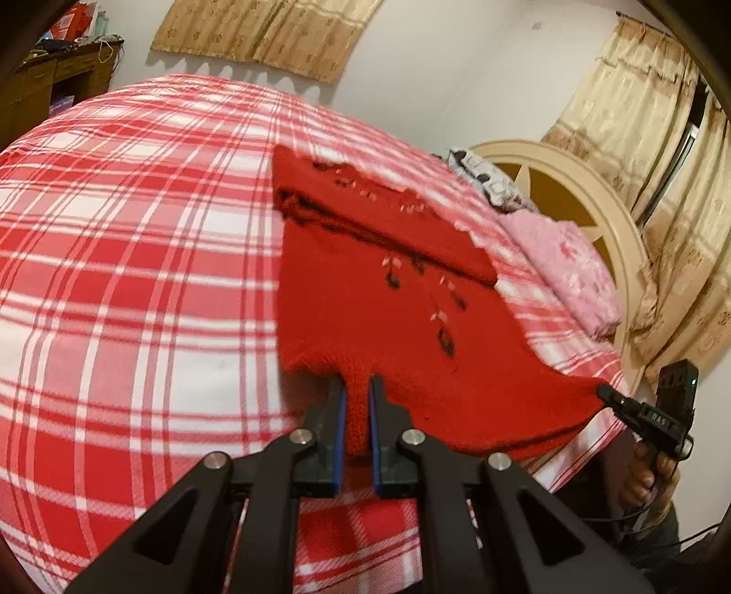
The point at (373, 129) or the point at (174, 304), farther from camera?
=> point at (373, 129)
The point at (333, 74) or the point at (538, 230), farther from camera?
=> point at (333, 74)
The point at (385, 409) or the point at (154, 297), farther from camera?
=> point at (154, 297)
dist the point at (373, 129) to the point at (333, 74)? (in mm) Digits only.
=> 942
the depth at the point at (304, 450)? (in mm) Digits only.
=> 73
